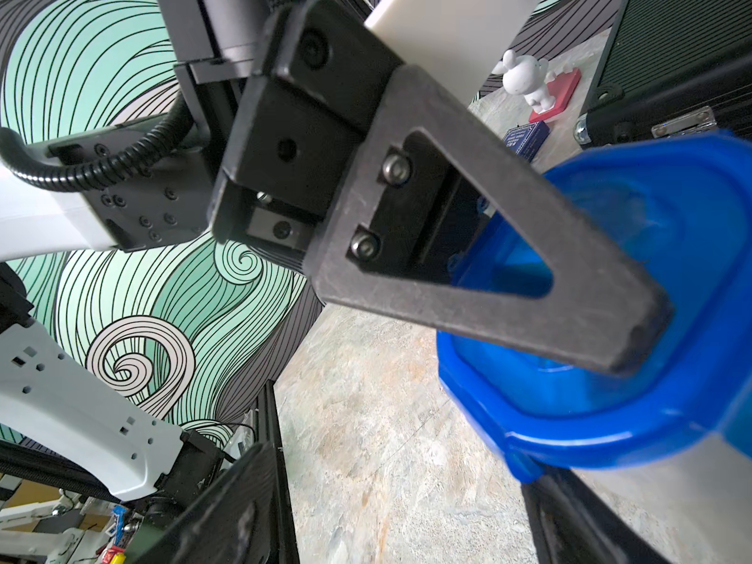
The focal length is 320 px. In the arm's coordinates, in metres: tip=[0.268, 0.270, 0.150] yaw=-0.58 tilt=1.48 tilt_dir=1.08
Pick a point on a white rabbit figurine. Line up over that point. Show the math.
White rabbit figurine: at (523, 71)
Going straight down, the gripper lands: below the picture
Offset right in the picture: about 0.163 m
Offset up in the picture: about 0.389 m
Picture right, in the arm's axes = (cos(yaw), sin(yaw)) = (cos(-0.58), sin(-0.58)) = (0.836, -0.548)
Picture up, in the arm's axes = (-sin(yaw), cos(yaw)) = (0.548, 0.836)
Move = offset right * picture right + offset up * picture up = 0.163 * (0.836, -0.548) + 0.389 * (0.548, 0.836) = (0.349, 0.236) m
Target = tip + move = (0.268, 0.270) + (0.349, 0.236) = (0.617, 0.506) m
Length of the move = sqrt(0.349^2 + 0.236^2) = 0.421 m
Lined up already (within 0.02 m)? 0.421 >= 0.02, so no
